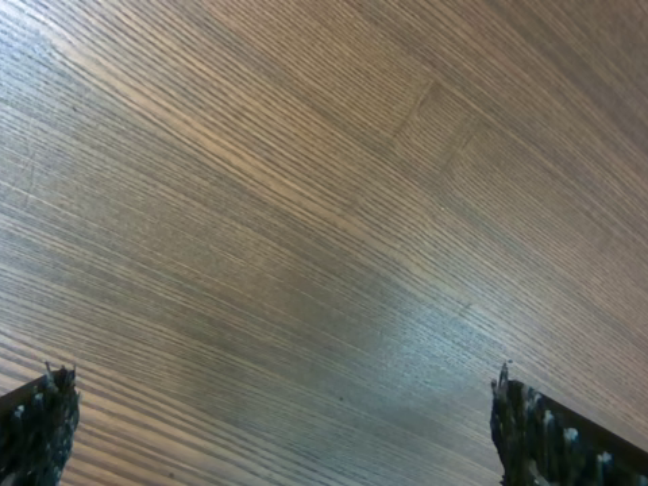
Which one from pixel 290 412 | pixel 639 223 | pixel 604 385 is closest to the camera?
pixel 290 412

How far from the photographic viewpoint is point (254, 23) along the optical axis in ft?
0.66

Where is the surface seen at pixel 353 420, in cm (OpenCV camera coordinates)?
(1.8, 11.0, 27.3)

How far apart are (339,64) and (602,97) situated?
169mm

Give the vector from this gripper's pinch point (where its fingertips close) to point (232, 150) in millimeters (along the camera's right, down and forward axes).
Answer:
(-37, -79, 118)

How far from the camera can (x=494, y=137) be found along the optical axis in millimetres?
257

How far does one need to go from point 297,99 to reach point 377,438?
0.21m

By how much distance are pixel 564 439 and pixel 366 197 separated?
0.18m

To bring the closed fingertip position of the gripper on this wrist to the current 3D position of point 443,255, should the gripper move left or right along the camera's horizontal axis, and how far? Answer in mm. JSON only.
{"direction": "right", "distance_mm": 78}

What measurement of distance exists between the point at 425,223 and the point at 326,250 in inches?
2.41

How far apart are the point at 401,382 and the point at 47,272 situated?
21.0 centimetres

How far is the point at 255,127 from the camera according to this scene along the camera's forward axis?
21.3cm

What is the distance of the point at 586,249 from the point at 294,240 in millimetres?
198

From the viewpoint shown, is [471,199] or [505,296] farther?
[505,296]

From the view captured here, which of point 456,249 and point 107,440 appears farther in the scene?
point 456,249

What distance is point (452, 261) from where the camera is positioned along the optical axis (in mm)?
268

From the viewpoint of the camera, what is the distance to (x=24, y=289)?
19.6cm

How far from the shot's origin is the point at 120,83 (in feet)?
0.62

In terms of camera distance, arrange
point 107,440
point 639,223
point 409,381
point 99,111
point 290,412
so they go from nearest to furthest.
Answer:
point 99,111, point 107,440, point 290,412, point 409,381, point 639,223

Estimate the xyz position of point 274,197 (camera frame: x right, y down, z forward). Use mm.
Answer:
(-26, -23, 225)

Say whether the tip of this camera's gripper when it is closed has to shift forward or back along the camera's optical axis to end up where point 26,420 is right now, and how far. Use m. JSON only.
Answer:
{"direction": "back", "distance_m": 0.022}

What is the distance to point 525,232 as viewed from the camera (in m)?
0.28

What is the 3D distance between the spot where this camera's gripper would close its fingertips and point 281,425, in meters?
0.18

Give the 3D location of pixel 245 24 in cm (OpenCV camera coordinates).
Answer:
(-3.7, -10.2, 20.1)

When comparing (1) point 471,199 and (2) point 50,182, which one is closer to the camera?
(2) point 50,182

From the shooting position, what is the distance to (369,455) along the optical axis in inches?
11.18

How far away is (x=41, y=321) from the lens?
7.95 inches
